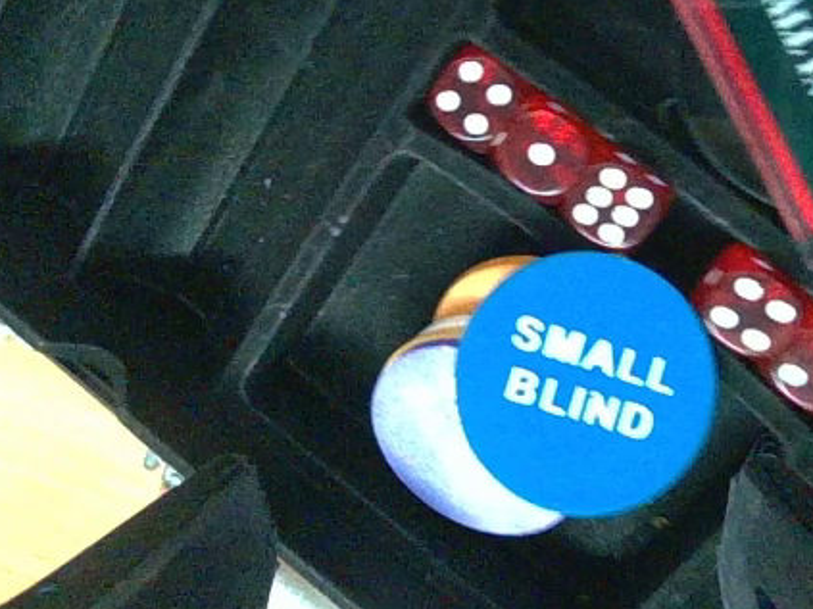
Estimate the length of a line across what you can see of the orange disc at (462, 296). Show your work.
Actual span ≈ 2.2 cm
Endpoints: (435, 321), (511, 255)
Apparent span = √((511 − 435)² + (321 − 255)²) = 101 px
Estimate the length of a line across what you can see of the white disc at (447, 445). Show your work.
Actual span ≈ 4.3 cm
Endpoints: (396, 361), (502, 535)
Apparent span = √((502 − 396)² + (535 − 361)²) = 204 px
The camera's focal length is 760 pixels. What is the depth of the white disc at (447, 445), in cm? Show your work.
Depth = focal length × actual span / apparent span = 760 × 4.3 / 204 = 16.0 cm
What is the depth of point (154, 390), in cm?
16.1
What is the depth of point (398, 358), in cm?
15.3
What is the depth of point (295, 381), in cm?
17.8
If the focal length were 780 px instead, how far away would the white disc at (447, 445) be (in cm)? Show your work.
Depth = focal length × actual span / apparent span = 780 × 4.3 / 204 = 16.4 cm
